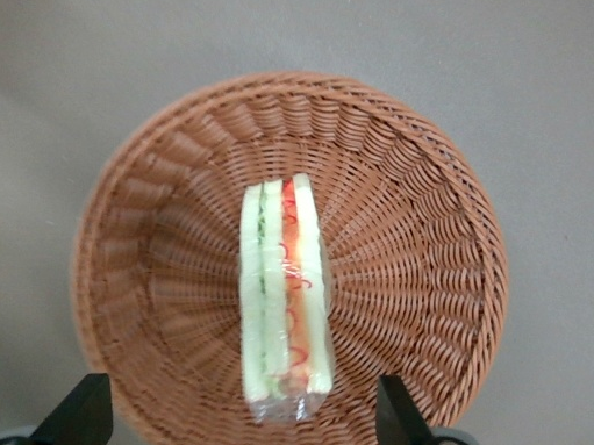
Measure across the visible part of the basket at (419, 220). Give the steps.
True size ≈ 28.7 cm
Edges: (119, 406), (461, 155)
Size in pixels = sqrt((461 - 119)^2 + (406 - 155)^2) = 424 px
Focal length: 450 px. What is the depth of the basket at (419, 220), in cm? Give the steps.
Distance from the camera = focal length * true size / size in pixels = 450 * 28.7 / 424 = 30.5 cm
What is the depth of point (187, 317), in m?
0.349
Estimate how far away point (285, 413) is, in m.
0.234
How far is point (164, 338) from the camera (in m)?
0.352
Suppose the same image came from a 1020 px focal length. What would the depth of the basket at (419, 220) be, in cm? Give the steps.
Distance from the camera = focal length * true size / size in pixels = 1020 * 28.7 / 424 = 69.0 cm
